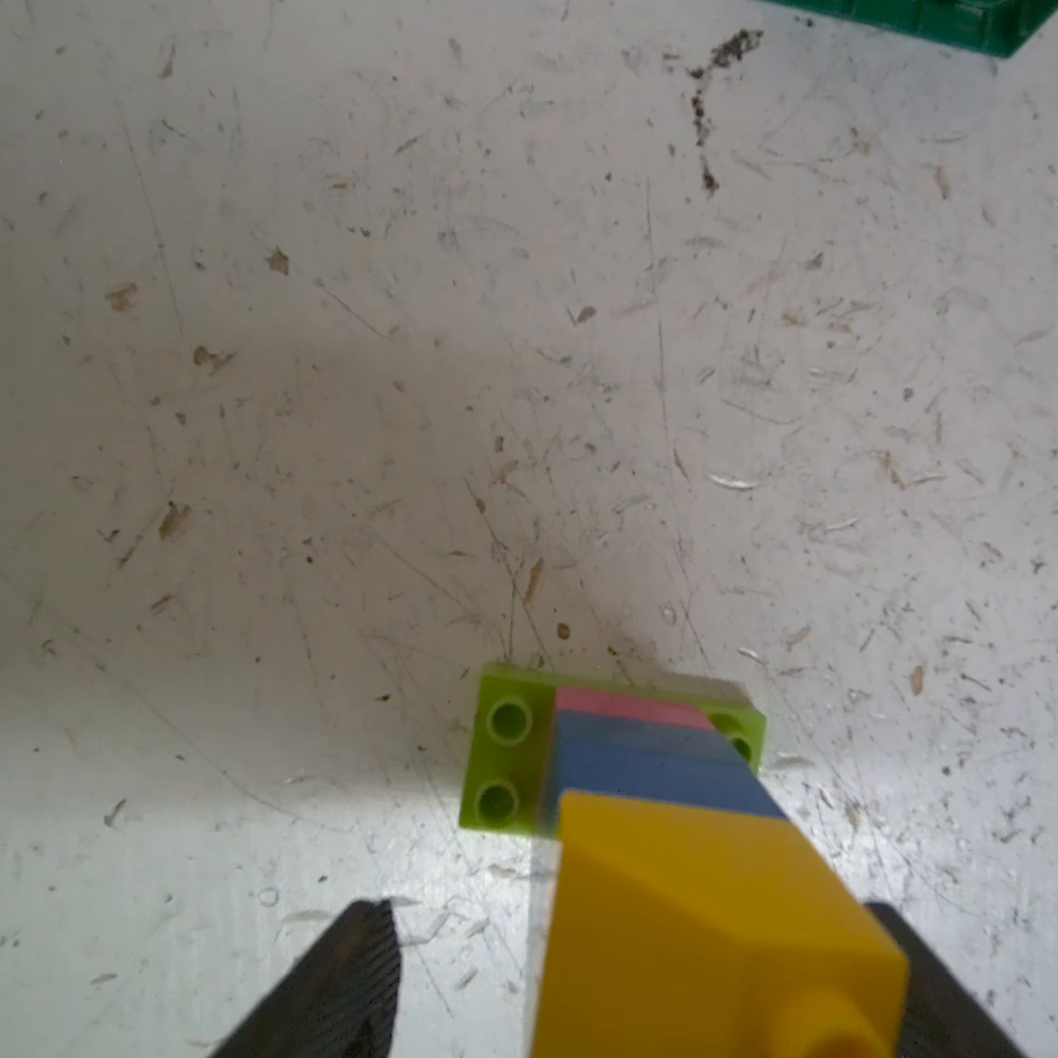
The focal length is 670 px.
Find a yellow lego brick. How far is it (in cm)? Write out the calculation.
Pixel: (721, 1000)
Endpoints: (543, 973), (900, 1017)
Size in the image = sqrt((900 - 543)**2 + (1017 - 973)**2) = 360 px
Physical size ~ 3.4 cm
Depth = focal length * physical size / size in the image = 670 * 3.4 / 360 = 6.3 cm
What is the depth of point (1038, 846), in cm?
16.6
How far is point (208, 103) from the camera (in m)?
0.138
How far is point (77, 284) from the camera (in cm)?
13.7
